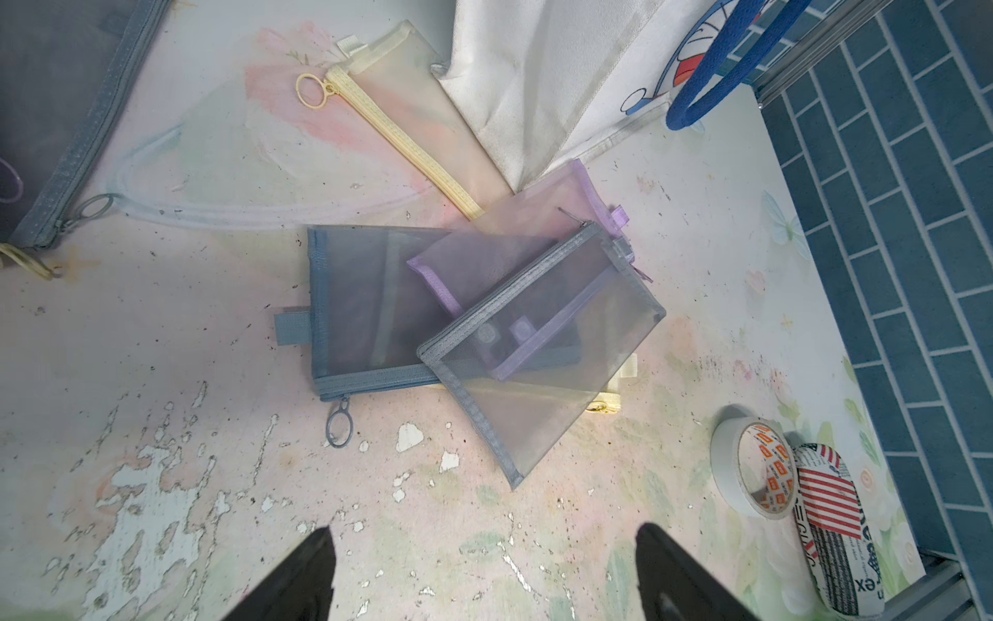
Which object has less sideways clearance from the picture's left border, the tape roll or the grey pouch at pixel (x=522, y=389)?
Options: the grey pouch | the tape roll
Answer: the grey pouch
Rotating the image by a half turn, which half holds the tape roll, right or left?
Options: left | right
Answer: left
